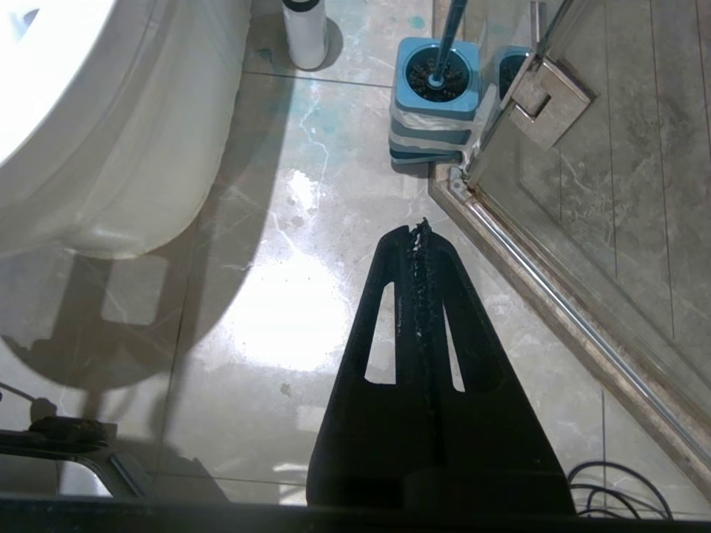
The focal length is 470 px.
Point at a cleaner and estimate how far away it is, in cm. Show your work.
Pixel: (304, 34)
Endpoints: (286, 36), (327, 31)
Span in the image = sqrt((327 - 286)^2 + (36 - 31)^2) = 41 px
True span ≈ 6.0 cm
Distance = focal length * true span / span in the image = 470 * 6.0 / 41 = 68.8 cm
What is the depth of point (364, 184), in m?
0.73
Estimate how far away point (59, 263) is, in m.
0.67
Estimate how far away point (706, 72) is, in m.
0.32
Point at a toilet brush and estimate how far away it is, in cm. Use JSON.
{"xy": [449, 30], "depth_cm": 49.8}
